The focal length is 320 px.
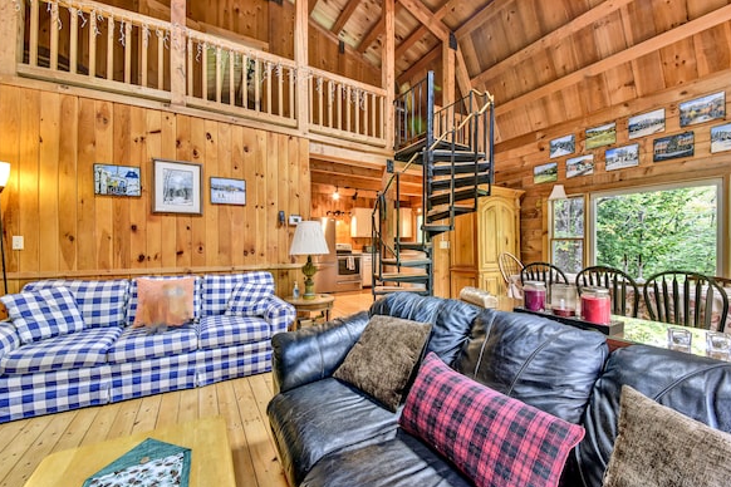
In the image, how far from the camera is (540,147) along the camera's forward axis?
4883mm

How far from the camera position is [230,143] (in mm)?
3589

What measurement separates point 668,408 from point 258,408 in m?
2.26

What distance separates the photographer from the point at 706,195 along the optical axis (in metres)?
3.43

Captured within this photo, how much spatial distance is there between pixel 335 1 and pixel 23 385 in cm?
627

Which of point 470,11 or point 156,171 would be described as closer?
point 156,171

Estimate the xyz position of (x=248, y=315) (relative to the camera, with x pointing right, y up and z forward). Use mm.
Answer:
(-1134, -693, 3069)

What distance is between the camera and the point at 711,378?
0.85 meters

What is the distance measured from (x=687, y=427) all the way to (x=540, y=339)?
504 mm

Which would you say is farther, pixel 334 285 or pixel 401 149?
pixel 334 285

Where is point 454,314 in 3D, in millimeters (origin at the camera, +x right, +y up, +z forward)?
(447, -357, 1614)

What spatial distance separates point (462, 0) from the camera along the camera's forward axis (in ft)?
15.2

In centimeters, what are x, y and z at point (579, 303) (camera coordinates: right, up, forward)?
(103, -29, 154)

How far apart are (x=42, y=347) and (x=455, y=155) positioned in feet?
13.4

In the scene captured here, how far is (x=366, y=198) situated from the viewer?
814 centimetres

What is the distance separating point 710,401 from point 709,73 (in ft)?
14.2

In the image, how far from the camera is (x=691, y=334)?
4.23 feet

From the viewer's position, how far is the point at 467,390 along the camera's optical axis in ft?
3.73

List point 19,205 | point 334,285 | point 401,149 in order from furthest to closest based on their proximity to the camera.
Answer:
1. point 334,285
2. point 401,149
3. point 19,205

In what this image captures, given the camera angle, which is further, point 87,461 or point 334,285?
point 334,285

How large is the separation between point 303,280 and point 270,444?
2.34 m

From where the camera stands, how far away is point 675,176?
3590 millimetres

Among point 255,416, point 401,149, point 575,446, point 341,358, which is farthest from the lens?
point 401,149
